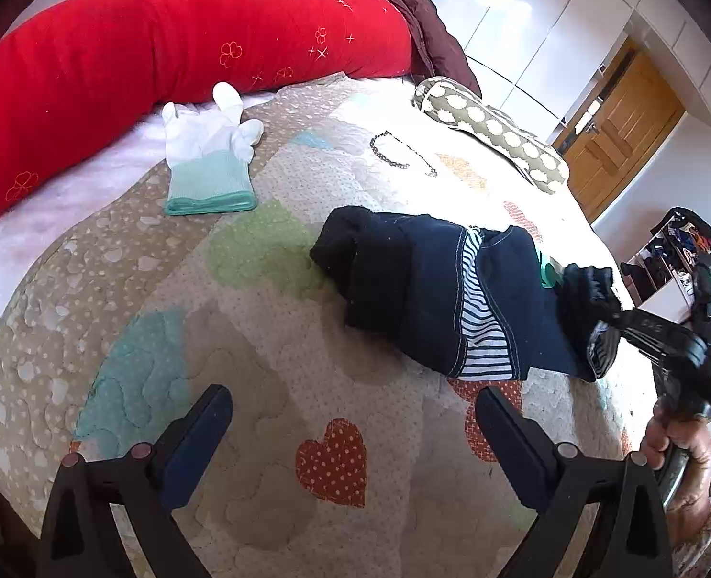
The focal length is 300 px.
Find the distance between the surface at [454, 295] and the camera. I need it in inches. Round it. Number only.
7
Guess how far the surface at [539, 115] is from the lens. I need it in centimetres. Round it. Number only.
152
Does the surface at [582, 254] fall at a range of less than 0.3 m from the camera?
nope
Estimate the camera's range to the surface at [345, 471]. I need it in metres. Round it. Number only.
0.13
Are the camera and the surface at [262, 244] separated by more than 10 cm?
yep
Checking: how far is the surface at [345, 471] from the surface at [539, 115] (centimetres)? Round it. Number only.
234
